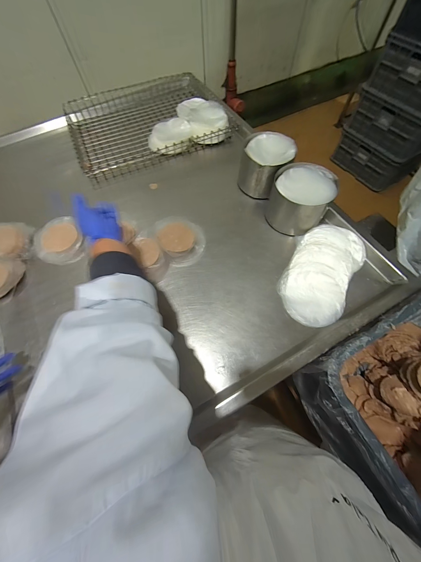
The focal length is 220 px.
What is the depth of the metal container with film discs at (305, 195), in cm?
55.7
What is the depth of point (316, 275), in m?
0.490
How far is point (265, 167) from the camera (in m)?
0.554
